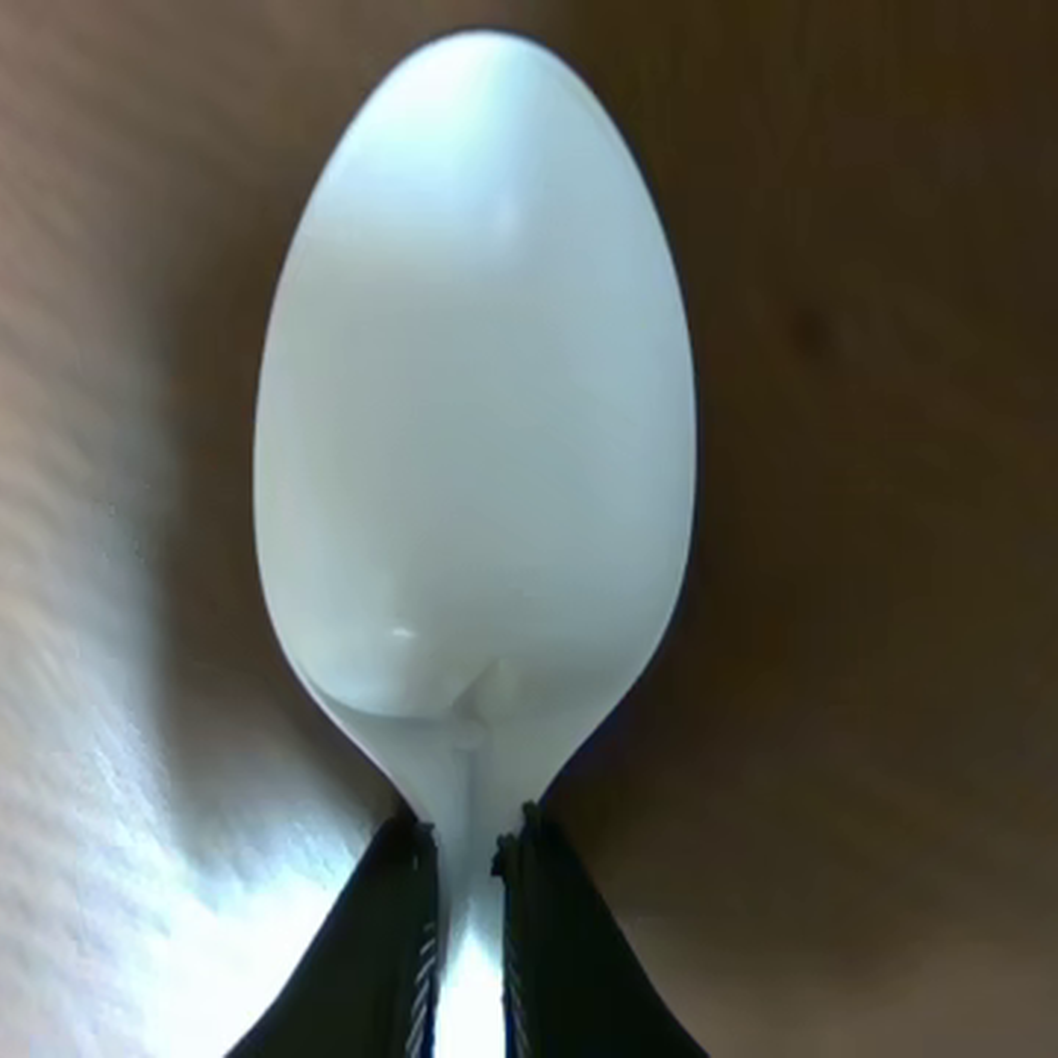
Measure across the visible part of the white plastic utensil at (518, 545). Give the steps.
Physical span ≈ 3.8 cm
Edges: (257, 533), (686, 553)
Apparent span = √((686 - 257)² + (553 - 533)²) = 429 px
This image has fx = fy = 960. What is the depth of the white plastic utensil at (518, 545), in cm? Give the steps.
Distance = focal length · physical span / apparent span = 960 · 3.8 / 429 = 8.5 cm
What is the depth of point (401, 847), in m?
0.084
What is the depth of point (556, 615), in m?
0.085
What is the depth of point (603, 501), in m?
0.082
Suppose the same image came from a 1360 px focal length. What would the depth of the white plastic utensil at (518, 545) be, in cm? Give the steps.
Distance = focal length · physical span / apparent span = 1360 · 3.8 / 429 = 12.0 cm
